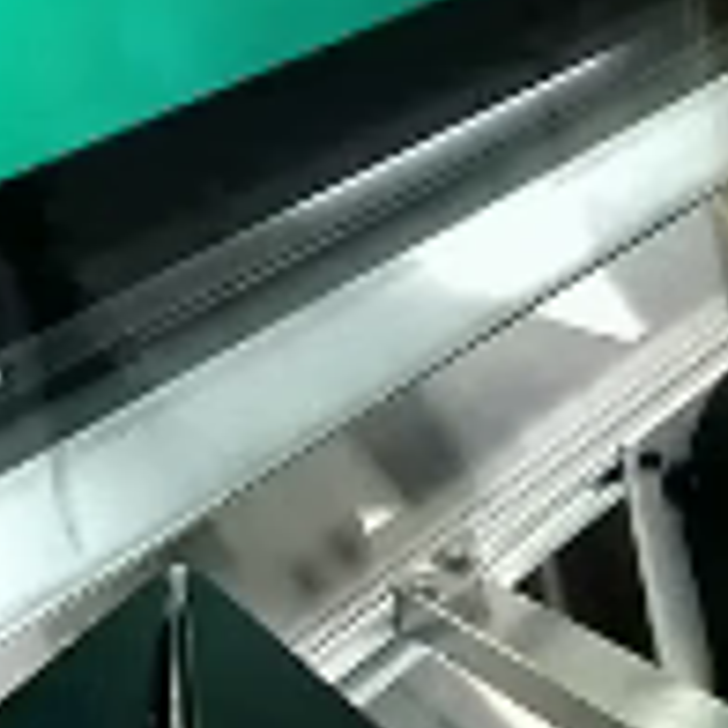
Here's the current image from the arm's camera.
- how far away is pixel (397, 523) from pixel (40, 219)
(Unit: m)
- 0.166 m.
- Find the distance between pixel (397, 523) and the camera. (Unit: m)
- 0.577 m.
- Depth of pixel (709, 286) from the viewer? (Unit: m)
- 0.709 m.
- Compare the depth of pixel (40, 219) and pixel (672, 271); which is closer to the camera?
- Pixel (40, 219).
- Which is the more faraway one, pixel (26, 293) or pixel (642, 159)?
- Pixel (642, 159).
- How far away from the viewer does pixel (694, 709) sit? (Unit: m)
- 0.476 m.
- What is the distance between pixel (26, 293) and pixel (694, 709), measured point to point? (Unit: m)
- 0.207 m.
